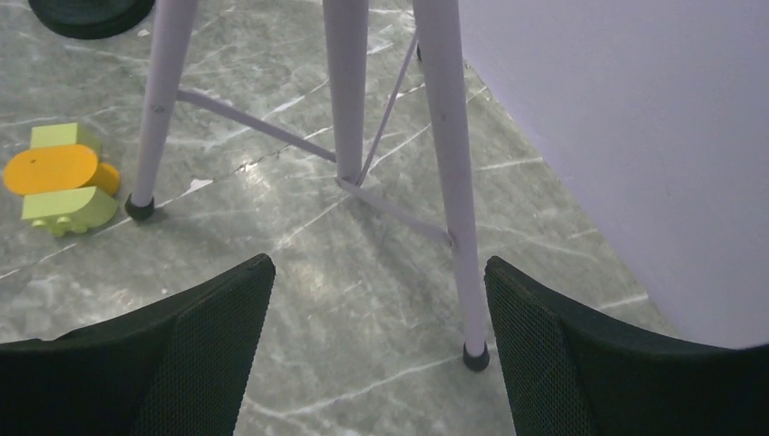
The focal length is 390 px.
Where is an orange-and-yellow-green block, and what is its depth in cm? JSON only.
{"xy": [68, 183], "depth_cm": 29.0}
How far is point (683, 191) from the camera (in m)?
0.27
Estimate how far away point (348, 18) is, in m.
0.16
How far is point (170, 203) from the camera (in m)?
0.33
